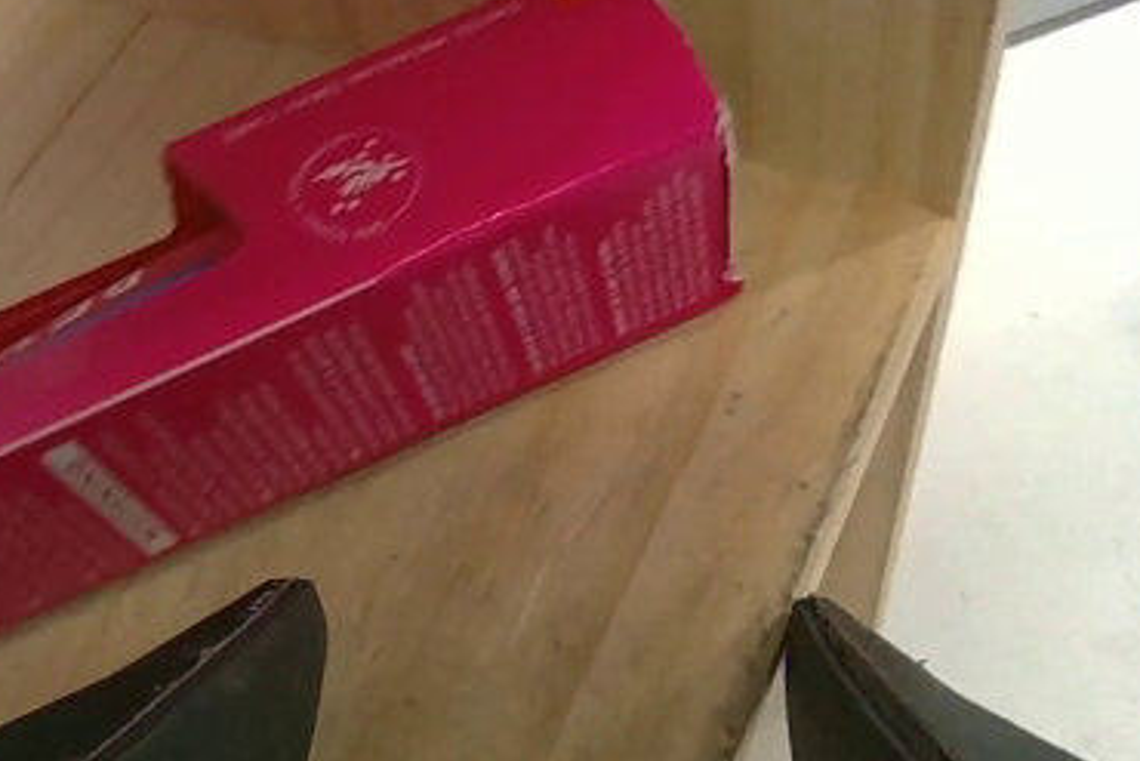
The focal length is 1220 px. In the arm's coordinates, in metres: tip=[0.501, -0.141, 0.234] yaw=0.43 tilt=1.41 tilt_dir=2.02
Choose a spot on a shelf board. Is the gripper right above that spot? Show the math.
Shelf board: at (556, 583)
Going straight down, the gripper lands at: (547, 621)
Error right in the picture ≈ 0.002 m
Error up in the picture ≈ 0.004 m
Picture right, in the arm's axes = (cos(yaw), sin(yaw)) = (cos(0.43), sin(0.43)) = (0.909, 0.417)
Picture up, in the arm's axes = (-sin(yaw), cos(yaw)) = (-0.417, 0.909)
Move = error right · picture right + error up · picture up = 0.002 · (0.909, 0.417) + 0.004 · (-0.417, 0.909) = (0.000, 0.004) m
Target = tip + move = (0.501, -0.141) + (0.000, 0.004) = (0.501, -0.137) m
Distance to move = √(0.000² + 0.004²) = 0.004 m
Lined up (within 0.02 m)? 0.004 < 0.02, so yes
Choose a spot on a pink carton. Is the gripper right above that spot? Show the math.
Pink carton: at (482, 207)
Going straight down, the gripper lands at: (547, 621)
Error right in the picture ≈ -0.002 m
Error up in the picture ≈ 0.033 m
Picture right, in the arm's axes = (cos(yaw), sin(yaw)) = (cos(0.43), sin(0.43)) = (0.909, 0.417)
Picture up, in the arm's axes = (-sin(yaw), cos(yaw)) = (-0.417, 0.909)
Move = error right · picture right + error up · picture up = -0.002 · (0.909, 0.417) + 0.033 · (-0.417, 0.909) = (-0.016, 0.029) m
Target = tip + move = (0.501, -0.141) + (-0.016, 0.029) = (0.485, -0.112) m
Distance to move = √((-0.016)² + 0.029²) = 0.033 m
Lined up (within 0.02 m)? 0.033 ≥ 0.02, so no
